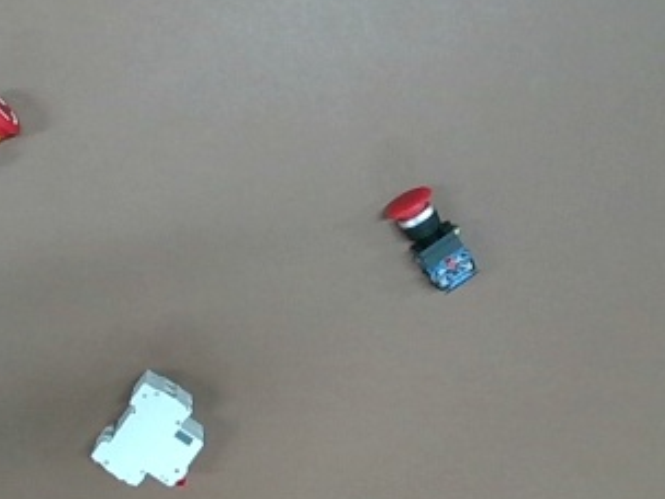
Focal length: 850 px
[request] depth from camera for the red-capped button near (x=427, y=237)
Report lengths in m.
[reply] 0.661 metres.
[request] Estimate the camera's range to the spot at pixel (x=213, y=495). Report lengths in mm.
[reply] 685 millimetres.
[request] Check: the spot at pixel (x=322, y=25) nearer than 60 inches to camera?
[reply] Yep.
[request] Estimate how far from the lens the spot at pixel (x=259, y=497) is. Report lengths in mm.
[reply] 691 millimetres.
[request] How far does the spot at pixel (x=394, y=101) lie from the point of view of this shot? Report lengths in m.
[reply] 0.656 metres.
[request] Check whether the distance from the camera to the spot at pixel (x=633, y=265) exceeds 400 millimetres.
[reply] Yep.
